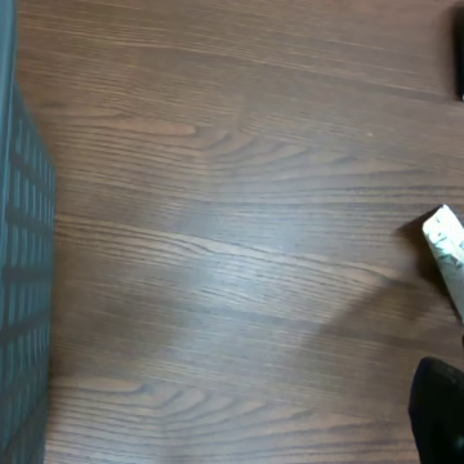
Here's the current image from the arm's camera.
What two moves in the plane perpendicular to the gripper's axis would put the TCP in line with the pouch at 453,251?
Shift 0.285 m to the right and 0.140 m down.

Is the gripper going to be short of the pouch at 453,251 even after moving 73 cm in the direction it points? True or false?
false

